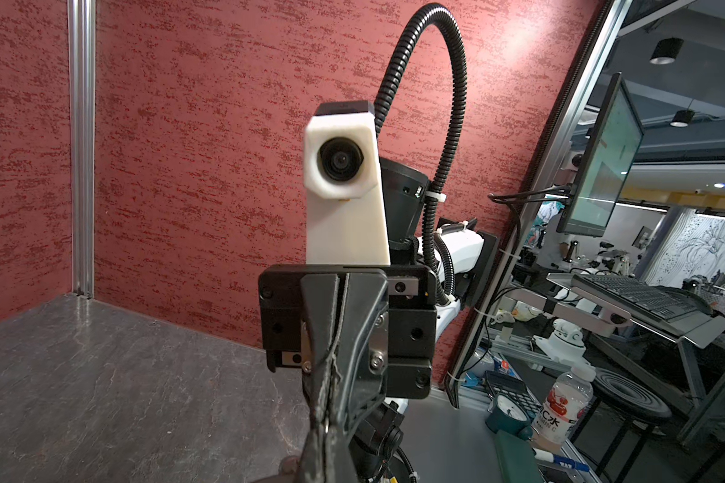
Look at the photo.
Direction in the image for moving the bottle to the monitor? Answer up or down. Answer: Up
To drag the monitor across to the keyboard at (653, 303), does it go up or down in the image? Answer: Down
